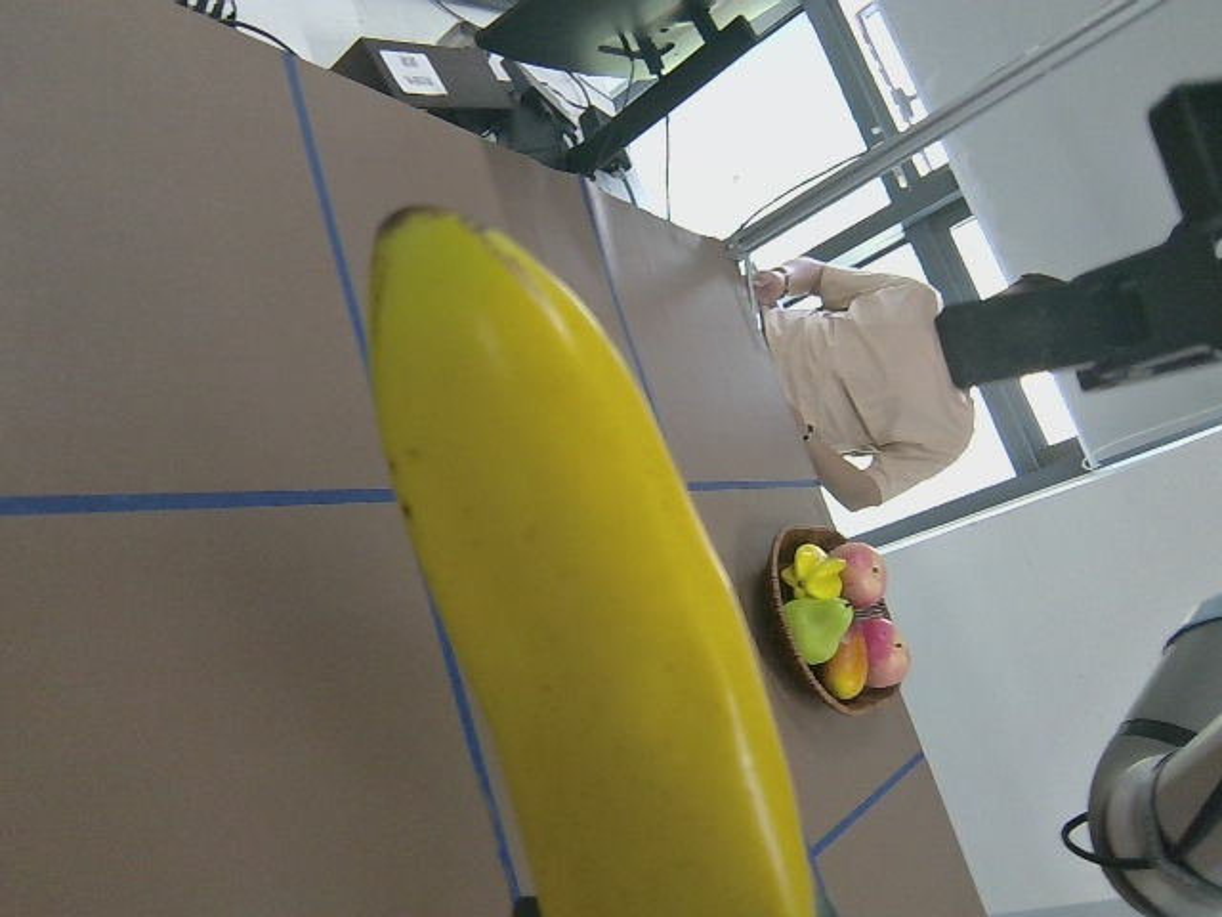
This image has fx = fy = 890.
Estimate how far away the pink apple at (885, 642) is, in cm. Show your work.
Physical size ≈ 8.0 cm
Edge pixels: (882, 618), (890, 684)
Size in the image = √((890 - 882)² + (684 - 618)²) = 66 px
Depth = focal length · physical size / size in the image = 890 · 8.0 / 66 = 107.9 cm
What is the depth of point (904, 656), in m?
1.083
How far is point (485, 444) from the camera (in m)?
0.129
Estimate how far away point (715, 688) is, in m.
0.125
